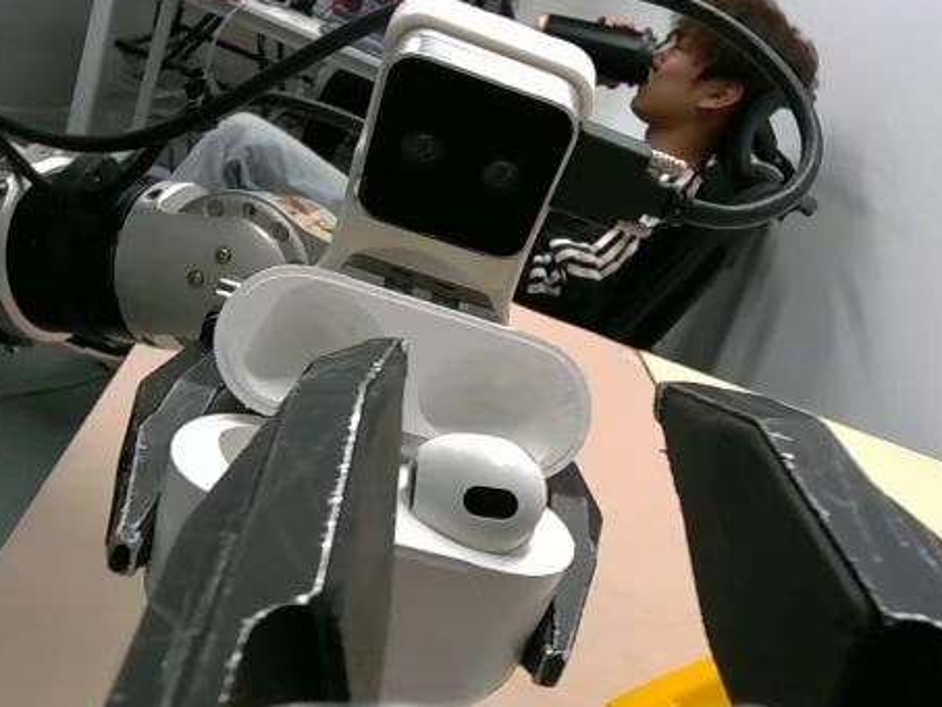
Operator: What does the earbud at (479, 491) measure across? Report lengths in cm.
Robot: 1.9 centimeters
Operator: please estimate depth for the earbud at (479, 491)
Report lengths in cm.
Robot: 11.0 centimeters
